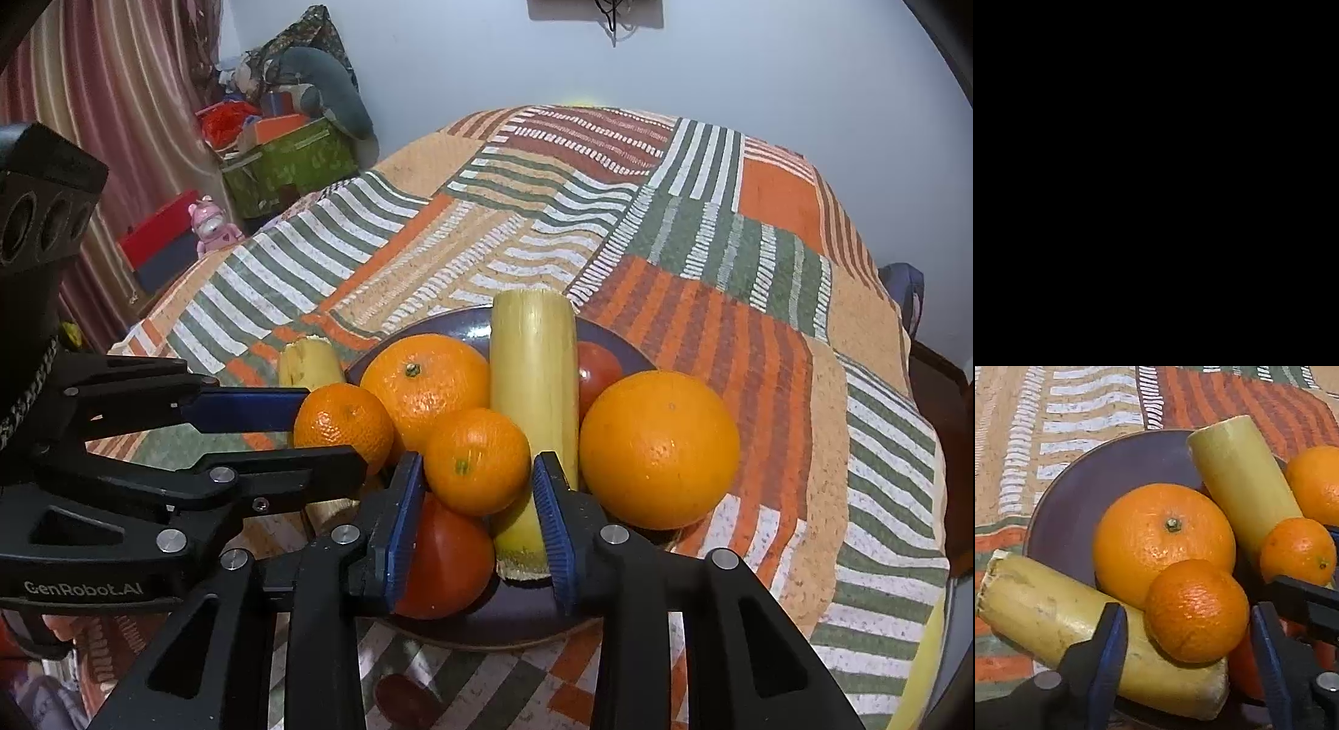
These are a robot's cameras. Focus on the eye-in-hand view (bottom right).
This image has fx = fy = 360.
Input: Depth to the dark purple plate seen at [1097, 469], please. I need it in centimeters.
Output: 21.6
Input: Depth to the large orange seen at [1165, 534], please. I need it in centimeters.
Output: 15.0
Input: Depth to the point at [1226, 373], please. I need it in centimeters.
Output: 32.4
Input: Depth to the point at [1257, 375], please. I need it in centimeters.
Output: 33.8
Input: Depth to the small tangerine seen at [1196, 611], please. I need it in centimeters.
Output: 11.3
Input: Depth to the point at [1264, 442], please. I need it in centimeters.
Output: 16.6
Input: Would you say the point at [992, 443] or the point at [1063, 600] is farther from the camera?
Output: point at [992, 443]
Input: What distance separates the point at [1029, 544] from the camera in centimeters?
Output: 18.2
